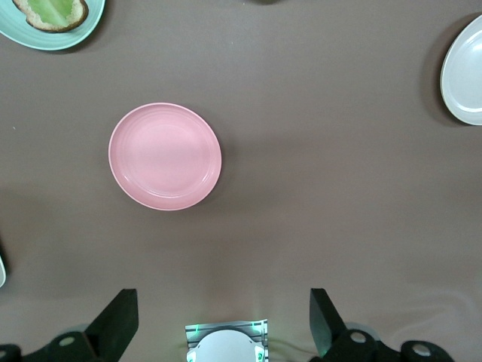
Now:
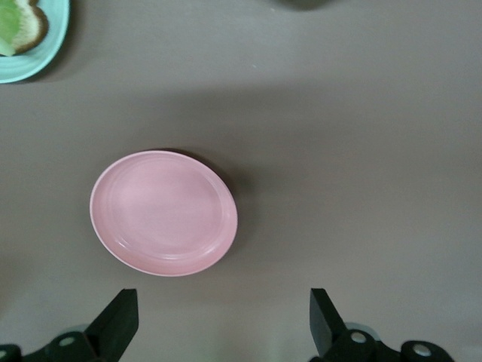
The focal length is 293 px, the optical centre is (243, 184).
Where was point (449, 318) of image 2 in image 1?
[397, 256]
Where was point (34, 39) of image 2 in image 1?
[78, 20]
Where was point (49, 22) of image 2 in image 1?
[88, 9]
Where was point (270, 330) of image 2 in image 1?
[251, 270]
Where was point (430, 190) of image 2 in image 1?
[367, 140]
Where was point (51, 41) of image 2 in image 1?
[89, 23]
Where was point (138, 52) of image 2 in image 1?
[150, 32]
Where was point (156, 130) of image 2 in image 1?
[160, 91]
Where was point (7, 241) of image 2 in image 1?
[37, 184]
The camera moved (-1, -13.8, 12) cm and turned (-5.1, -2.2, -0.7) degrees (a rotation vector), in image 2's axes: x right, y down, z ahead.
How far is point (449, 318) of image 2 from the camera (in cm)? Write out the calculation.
In image 1: (397, 256)
Lens distortion: small
Corrected for the turn = (397, 256) rotated by (5.1, 2.2, 0.7) degrees = (408, 232)
Parallax in y = 232 - 318 = -86 px
Pixels from centre = 232 - 184 = 48 px
Depth = (focal length * move down - pixels from centre * move ahead) / parallax = (293 * (-13.8) - 48 * 12) / (-86) = (-4043.4 - 576) / (-86) = -4619.4 / (-86) = 53.7 cm
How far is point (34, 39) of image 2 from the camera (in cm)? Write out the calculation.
In image 1: (78, 20)
Lens distortion: small
Corrected for the turn = (78, 20) rotated by (5.1, 2.2, 0.7) degrees = (86, -14)
Parallax in y = -14 - 39 = -53 px
Pixels from centre = -14 - 184 = -198 px
Depth = (focal length * move down - pixels from centre * move ahead) / parallax = (293 * (-13.8) - (-198) * 12) / (-53) = (-4043.4 - (-2376)) / (-53) = -1667.4 / (-53) = 31.5 cm
